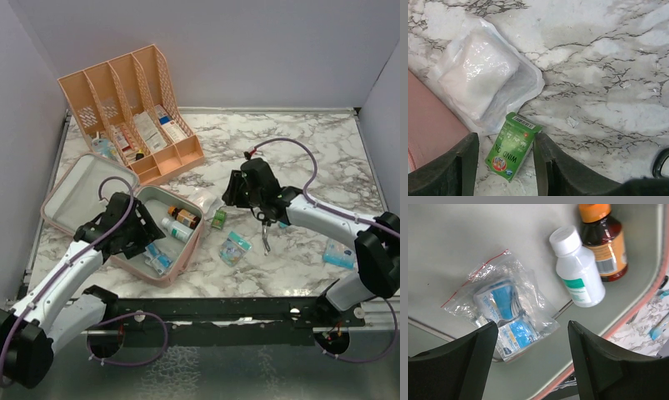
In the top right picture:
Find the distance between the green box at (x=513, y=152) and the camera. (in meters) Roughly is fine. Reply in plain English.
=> The depth is 0.22 meters.
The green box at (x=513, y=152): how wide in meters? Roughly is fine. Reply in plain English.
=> The green box at (x=513, y=152): about 0.03 meters.
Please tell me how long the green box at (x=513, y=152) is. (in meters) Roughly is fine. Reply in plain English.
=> Somewhere around 0.06 meters.
